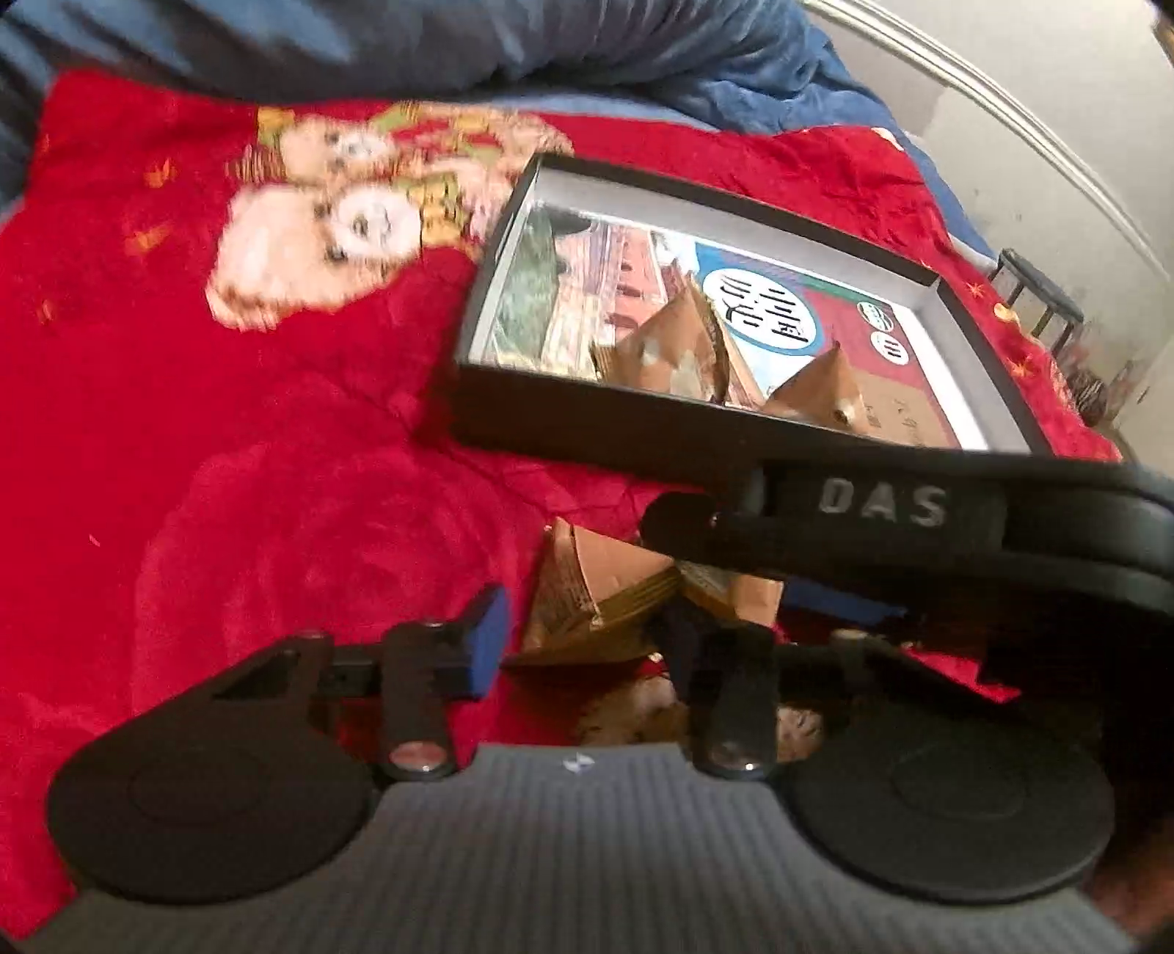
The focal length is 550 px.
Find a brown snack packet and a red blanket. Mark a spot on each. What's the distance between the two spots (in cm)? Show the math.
Brown snack packet: pixel (596, 594), depth: about 13.6 cm
Red blanket: pixel (210, 492), depth: about 15.5 cm
Difference in the image plane: about 13.2 cm
Depth difference = 15.5 - 13.6 = 1.9 cm
Straight-line distance = sqrt(difference in the image plane^2 + depth difference^2) = sqrt(13.2^2 + 1.9^2) = 13.3 cm
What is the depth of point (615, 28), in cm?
47.9
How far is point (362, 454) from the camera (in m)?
0.184
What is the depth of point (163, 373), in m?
0.178
